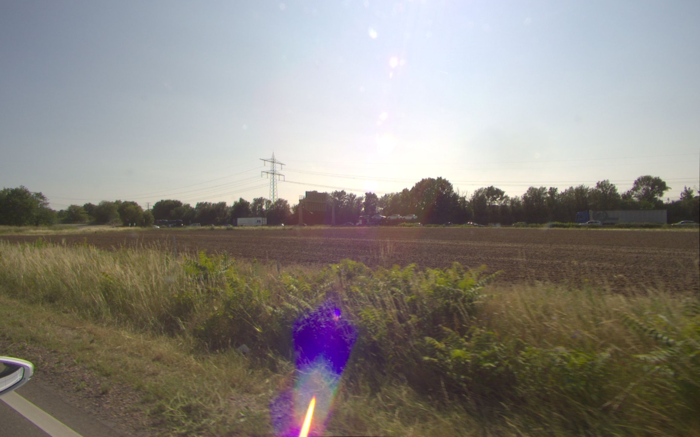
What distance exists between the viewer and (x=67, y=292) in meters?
8.17

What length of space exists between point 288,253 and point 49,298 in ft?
29.3

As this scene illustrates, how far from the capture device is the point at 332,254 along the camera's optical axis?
51.5 ft

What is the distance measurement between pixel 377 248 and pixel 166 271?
11.6m

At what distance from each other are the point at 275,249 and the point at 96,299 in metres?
10.7

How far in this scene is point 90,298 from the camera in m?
7.27

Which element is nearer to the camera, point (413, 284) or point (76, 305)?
point (413, 284)

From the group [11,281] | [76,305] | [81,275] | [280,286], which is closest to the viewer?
[280,286]

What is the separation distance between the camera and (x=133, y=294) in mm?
6817

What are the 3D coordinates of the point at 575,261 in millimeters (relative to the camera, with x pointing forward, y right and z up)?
(13173, 8266, -1295)

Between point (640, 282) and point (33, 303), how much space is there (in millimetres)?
14182

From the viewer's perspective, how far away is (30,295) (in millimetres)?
8415

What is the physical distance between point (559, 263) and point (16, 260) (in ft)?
56.1

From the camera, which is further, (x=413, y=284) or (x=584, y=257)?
(x=584, y=257)

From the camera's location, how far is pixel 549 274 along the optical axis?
10.2m

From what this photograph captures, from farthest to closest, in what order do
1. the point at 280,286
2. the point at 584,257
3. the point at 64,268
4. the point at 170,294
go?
the point at 584,257 > the point at 64,268 > the point at 170,294 > the point at 280,286

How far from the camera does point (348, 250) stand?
1724 cm

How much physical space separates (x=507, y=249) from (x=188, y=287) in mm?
16830

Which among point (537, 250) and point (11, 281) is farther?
point (537, 250)

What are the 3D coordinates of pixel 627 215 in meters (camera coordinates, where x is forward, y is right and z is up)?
(79.35, 61.43, 2.04)

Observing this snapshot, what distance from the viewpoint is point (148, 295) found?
23.5ft

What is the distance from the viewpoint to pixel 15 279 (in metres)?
9.43

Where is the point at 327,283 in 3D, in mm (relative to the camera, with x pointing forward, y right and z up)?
(5949, -389, -936)
